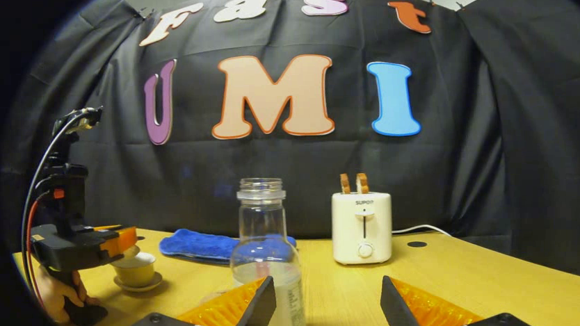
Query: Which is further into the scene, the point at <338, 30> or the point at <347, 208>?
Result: The point at <338, 30>.
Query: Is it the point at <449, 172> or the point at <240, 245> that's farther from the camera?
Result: Looks like the point at <449, 172>.
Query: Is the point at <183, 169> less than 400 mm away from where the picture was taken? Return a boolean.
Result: false
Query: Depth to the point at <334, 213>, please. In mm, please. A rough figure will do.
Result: 447 mm, roughly.
